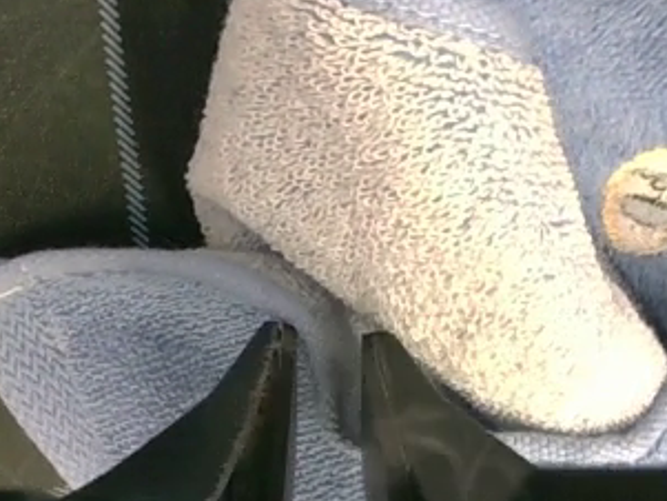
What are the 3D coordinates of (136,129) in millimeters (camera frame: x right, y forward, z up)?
(-35, 154, 21)

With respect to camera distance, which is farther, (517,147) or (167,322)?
(167,322)

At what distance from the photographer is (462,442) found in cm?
9.4

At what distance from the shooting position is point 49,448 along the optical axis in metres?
0.154

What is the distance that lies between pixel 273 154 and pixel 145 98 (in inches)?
1.26

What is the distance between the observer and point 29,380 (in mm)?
150

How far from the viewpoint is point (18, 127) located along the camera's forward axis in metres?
0.147

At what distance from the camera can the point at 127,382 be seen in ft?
0.493

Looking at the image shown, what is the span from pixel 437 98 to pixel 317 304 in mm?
40

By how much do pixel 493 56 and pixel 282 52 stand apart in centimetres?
3.0

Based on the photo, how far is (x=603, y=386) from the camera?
14.5 centimetres

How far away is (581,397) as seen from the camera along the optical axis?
14.4cm

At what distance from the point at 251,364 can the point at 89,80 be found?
0.193 ft

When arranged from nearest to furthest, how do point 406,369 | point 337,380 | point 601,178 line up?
point 406,369
point 337,380
point 601,178

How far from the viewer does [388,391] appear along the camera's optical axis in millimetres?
113

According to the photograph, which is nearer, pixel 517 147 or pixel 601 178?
pixel 517 147

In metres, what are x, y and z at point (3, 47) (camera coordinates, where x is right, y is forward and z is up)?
(-0.054, 0.142, 0.033)

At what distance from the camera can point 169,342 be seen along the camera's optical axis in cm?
14.8

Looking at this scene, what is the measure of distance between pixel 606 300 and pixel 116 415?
0.280 feet

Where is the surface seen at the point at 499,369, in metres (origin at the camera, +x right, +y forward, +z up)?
(0.027, 0.139, -0.019)

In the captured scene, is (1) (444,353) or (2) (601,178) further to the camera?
(2) (601,178)

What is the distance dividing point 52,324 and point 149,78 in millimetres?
45

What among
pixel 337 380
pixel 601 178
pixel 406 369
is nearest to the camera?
pixel 406 369
